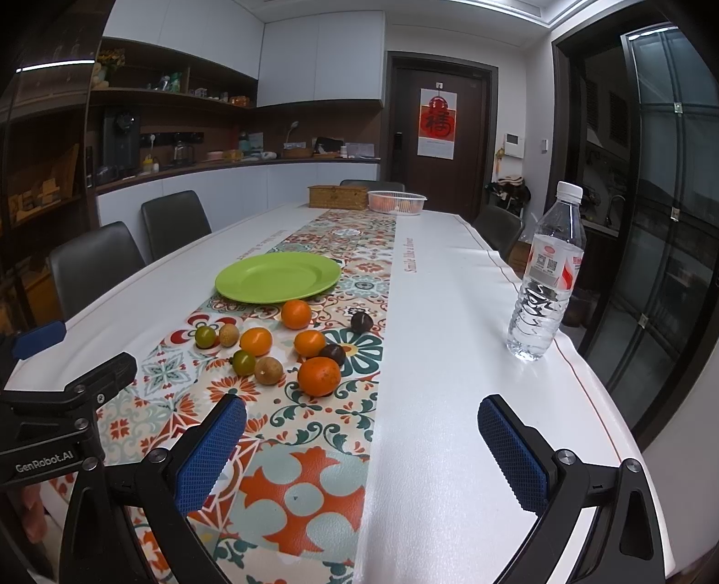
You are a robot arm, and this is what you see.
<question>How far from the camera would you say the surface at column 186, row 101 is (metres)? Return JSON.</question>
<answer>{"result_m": 1.273}</answer>
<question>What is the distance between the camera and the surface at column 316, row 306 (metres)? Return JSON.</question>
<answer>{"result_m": 0.415}</answer>
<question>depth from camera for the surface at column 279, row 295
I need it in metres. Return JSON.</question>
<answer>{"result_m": 0.427}</answer>
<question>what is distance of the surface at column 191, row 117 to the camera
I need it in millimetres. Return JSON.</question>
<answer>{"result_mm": 1502}</answer>
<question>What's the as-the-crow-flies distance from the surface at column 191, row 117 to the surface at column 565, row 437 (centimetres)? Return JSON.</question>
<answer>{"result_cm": 241.1}</answer>
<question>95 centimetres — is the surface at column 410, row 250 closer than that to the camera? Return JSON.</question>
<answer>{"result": true}</answer>
